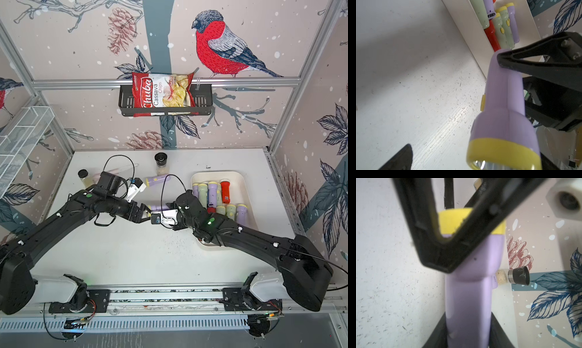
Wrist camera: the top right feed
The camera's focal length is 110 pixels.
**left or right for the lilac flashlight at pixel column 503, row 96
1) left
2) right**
2)

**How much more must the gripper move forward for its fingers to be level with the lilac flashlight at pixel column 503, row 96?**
1.5 centimeters

